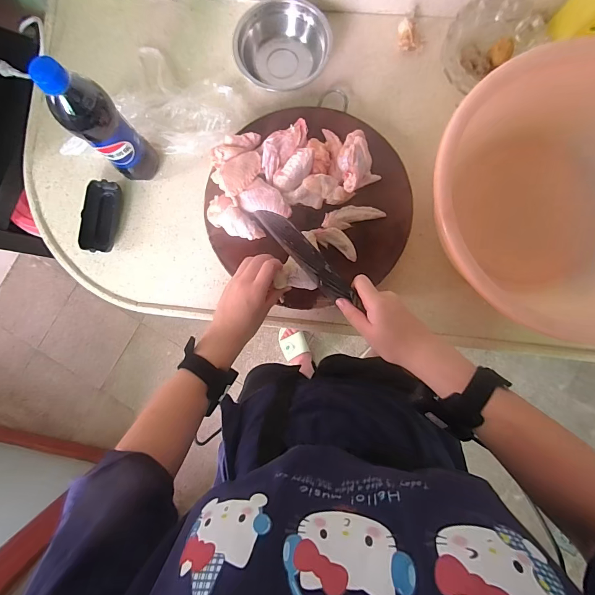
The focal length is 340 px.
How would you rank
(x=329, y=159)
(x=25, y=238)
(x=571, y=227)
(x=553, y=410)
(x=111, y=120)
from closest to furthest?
1. (x=111, y=120)
2. (x=329, y=159)
3. (x=571, y=227)
4. (x=25, y=238)
5. (x=553, y=410)

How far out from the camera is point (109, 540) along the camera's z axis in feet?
0.89

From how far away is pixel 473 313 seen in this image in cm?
53.7

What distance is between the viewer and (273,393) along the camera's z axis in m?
0.55

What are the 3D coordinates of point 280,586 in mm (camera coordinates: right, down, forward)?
(-10, 152, 192)

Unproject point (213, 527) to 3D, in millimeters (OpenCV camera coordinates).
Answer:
(-55, 147, 226)

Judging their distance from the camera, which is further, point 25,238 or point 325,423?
point 25,238

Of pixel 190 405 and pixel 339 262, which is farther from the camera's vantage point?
pixel 339 262

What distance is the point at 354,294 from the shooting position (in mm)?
413

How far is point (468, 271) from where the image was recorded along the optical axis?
1.382ft

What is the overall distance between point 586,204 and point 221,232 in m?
0.56

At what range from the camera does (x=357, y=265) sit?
0.50 m

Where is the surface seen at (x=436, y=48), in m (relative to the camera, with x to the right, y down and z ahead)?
(0.223, -0.406, 0.549)

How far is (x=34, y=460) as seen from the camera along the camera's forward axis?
5.164 ft

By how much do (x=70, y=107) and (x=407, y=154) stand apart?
46.3 centimetres

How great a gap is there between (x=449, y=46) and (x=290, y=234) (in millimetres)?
402

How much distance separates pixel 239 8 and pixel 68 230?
18.46 inches

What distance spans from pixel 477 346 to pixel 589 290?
0.17 metres

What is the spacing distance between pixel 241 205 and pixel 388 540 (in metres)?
0.41

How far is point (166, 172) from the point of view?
0.54 meters

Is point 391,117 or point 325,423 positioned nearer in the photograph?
point 325,423

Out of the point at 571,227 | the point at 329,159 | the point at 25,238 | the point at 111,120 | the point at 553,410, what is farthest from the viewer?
the point at 553,410

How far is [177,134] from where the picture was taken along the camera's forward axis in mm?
518
